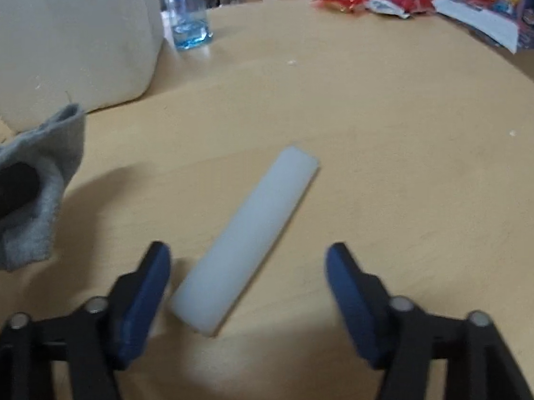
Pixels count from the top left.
> Edge to edge, how wide is the white foam tube located at (217, 281)? Tell me briefly.
2.2 cm, roughly.
> What's the distance to the white foam tube located at (217, 281) from the camera position? Answer in a sentence.
The depth is 11.3 cm.
